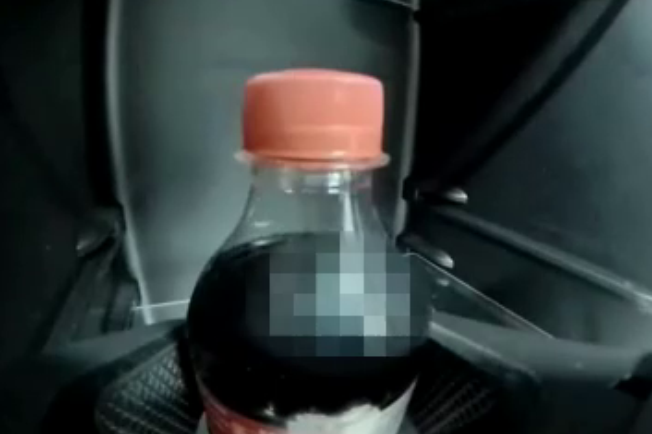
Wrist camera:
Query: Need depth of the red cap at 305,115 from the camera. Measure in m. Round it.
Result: 0.08 meters, roughly.
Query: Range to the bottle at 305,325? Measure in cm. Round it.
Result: It's about 7 centimeters away.
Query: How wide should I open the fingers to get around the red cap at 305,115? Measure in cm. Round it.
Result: Around 3 centimeters across.
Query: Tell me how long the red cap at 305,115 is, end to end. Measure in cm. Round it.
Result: I'd say 4 centimeters.
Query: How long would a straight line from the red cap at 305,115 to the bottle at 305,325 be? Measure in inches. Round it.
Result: About 2 inches apart.
